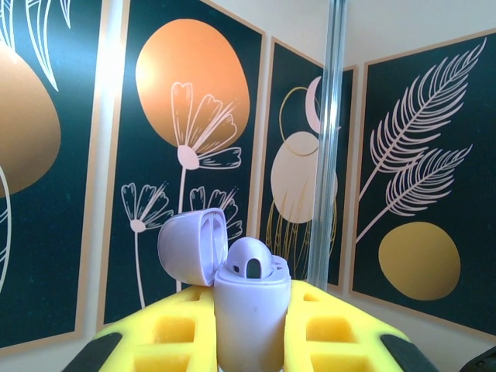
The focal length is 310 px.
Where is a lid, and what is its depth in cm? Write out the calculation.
Location: (191, 236)
Edge pixels: (192, 211), (192, 284)
Apparent size = 284 − 211 = 73 px
Physical size ≈ 2.0 cm
Distance from the camera = focal length × physical size / apparent size = 310 × 2.0 / 73 = 8.5 cm
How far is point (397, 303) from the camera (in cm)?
73.1
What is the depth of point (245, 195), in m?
0.707
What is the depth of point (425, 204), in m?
0.701
